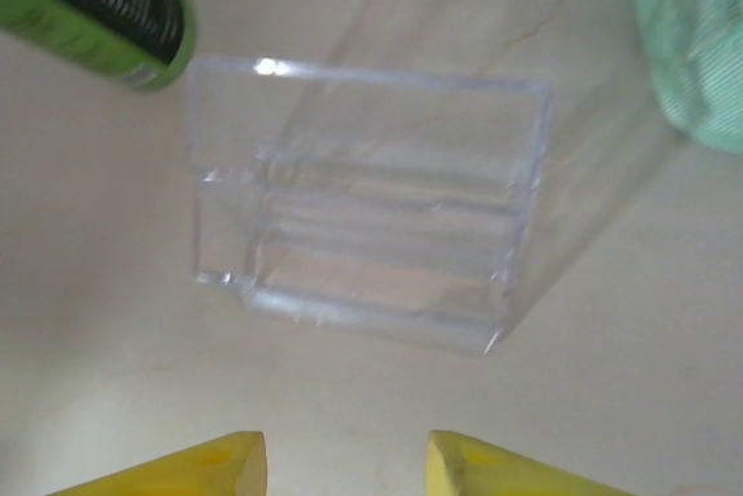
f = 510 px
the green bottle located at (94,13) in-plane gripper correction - 8.2 cm to the left / 7.4 cm up
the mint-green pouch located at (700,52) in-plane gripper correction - 9.5 cm to the right / 6.4 cm up
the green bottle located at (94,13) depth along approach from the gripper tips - 11.6 cm
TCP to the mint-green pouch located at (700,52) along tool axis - 8.1 cm
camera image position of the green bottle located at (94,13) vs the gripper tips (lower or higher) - higher
